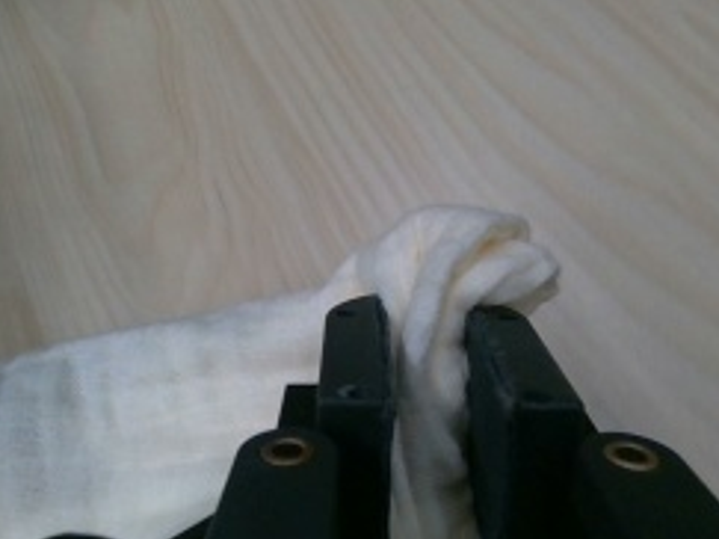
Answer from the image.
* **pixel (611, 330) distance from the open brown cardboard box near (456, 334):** Open brown cardboard box not visible.
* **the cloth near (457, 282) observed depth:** 9.7 centimetres.
